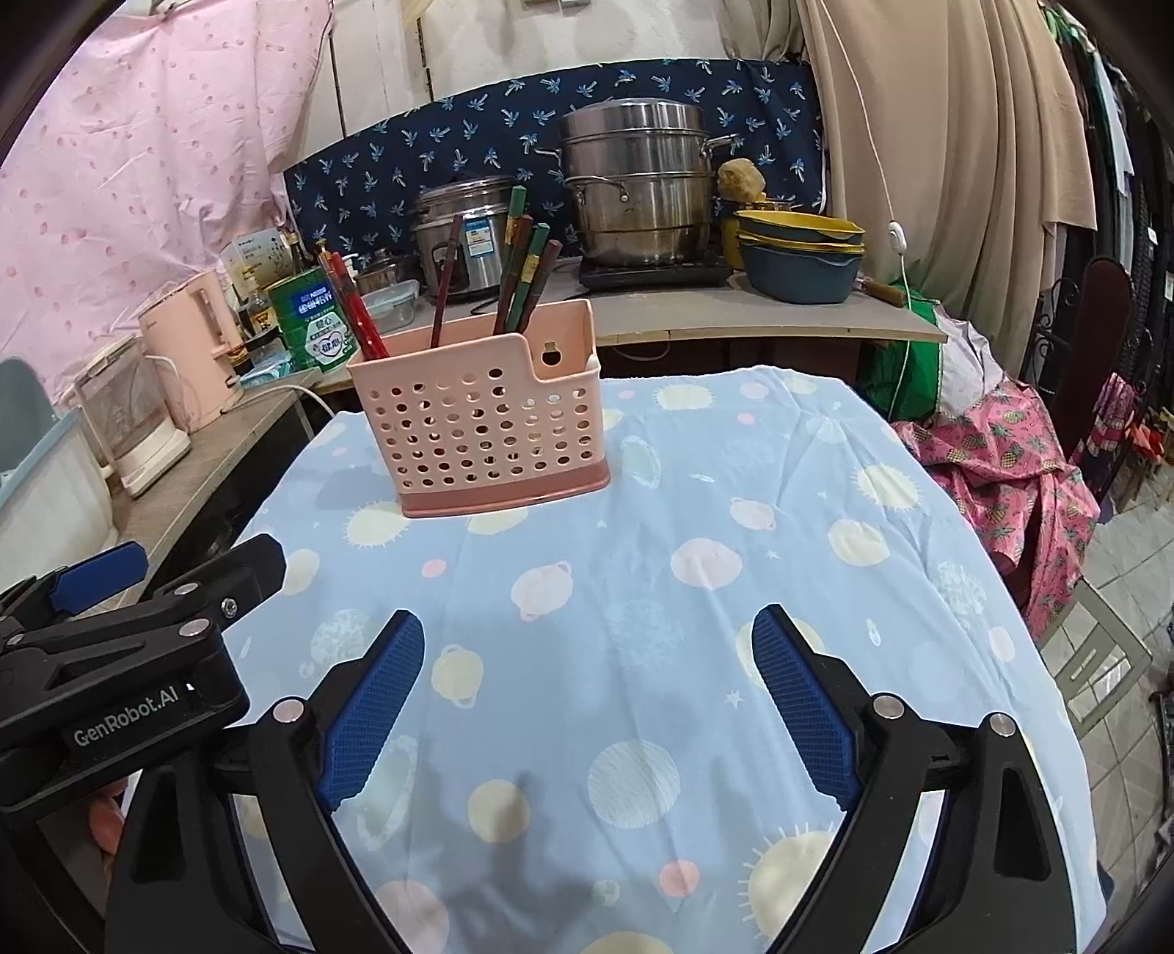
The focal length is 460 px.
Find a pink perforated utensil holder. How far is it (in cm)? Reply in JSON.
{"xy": [483, 422], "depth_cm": 32.9}
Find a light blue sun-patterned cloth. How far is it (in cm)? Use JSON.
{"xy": [588, 773], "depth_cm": 20.2}
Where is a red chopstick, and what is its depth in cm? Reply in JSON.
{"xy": [450, 249], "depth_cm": 31.3}
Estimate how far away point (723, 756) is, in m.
0.198
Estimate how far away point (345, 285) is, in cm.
29.3
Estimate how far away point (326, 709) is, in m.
0.066
